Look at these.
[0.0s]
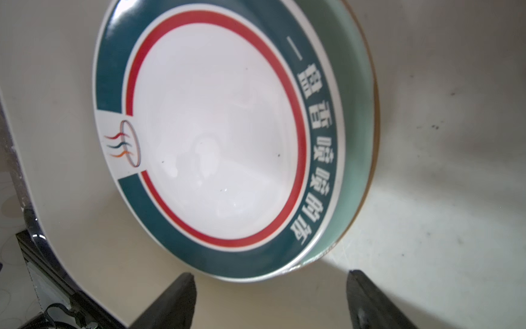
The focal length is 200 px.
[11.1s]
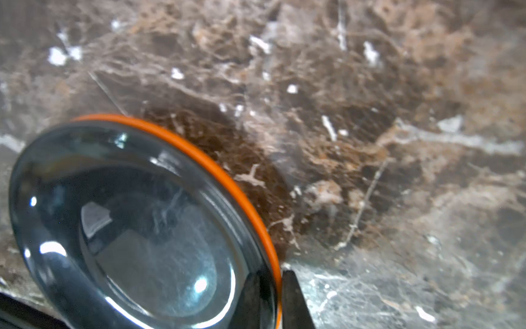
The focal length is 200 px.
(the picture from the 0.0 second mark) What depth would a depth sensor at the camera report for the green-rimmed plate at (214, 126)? 0.133 metres.
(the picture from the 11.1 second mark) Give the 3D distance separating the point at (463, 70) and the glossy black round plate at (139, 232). 0.156 metres.
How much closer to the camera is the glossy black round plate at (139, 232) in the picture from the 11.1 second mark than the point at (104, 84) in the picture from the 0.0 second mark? 0.034 metres.
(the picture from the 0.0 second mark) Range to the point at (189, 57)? 0.124 metres.
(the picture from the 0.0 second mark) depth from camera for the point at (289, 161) 0.113 metres.
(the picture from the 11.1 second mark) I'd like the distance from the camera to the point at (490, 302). 0.084 metres.
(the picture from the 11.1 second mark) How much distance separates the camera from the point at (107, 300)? 0.129 metres.
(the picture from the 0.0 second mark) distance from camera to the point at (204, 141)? 0.140 metres.
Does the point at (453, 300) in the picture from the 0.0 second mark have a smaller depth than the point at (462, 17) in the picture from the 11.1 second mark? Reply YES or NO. NO.
